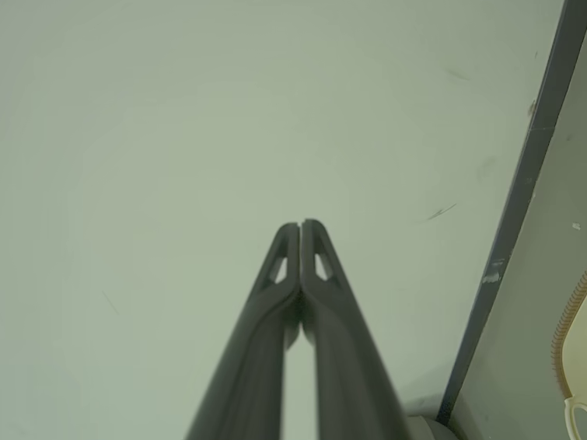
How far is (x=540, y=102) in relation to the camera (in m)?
0.58

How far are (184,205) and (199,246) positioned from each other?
77 millimetres

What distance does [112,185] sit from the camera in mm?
523

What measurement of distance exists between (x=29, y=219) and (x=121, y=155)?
0.17 m

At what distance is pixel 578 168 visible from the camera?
20.85 inches

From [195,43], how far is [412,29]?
28.0 centimetres

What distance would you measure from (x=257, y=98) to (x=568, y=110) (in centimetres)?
43.0

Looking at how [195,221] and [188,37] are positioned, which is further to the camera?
[195,221]

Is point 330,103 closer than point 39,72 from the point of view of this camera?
No

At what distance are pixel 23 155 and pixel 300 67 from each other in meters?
0.38

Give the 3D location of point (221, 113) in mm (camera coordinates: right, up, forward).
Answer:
(-95, 142, 507)

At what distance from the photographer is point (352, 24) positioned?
1.579 feet

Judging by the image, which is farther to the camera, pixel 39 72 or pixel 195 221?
pixel 195 221

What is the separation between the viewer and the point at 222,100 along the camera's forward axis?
1.638ft

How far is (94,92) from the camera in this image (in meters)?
0.46

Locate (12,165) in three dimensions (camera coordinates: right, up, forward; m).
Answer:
(-0.365, 0.070, 0.479)

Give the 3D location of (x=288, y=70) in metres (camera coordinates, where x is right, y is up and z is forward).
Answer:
(-0.005, 0.196, 0.498)

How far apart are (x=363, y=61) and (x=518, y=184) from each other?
13.90 inches

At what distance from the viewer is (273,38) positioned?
1.547ft

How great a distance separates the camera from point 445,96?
0.56 metres

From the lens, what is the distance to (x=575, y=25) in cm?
49.6
